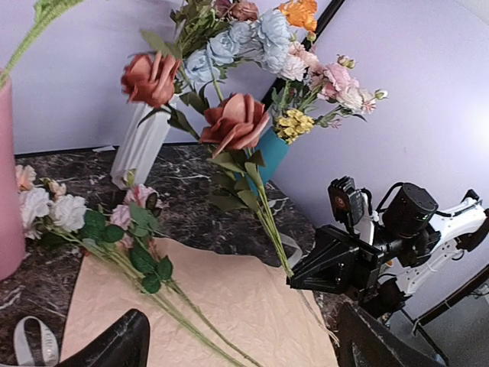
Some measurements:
If this photo is mirrored horizontally, which side of the vase located at (x=136, y=154) will the ribbon located at (x=50, y=348) be on, left or right?
right
To touch the ribbon located at (x=50, y=348) and then the vase located at (x=136, y=154), should the gripper travel to the left or right?
right
Considering only the vase located at (x=136, y=154) and the ribbon located at (x=50, y=348), is the ribbon located at (x=50, y=348) in the foreground or the background?
the foreground
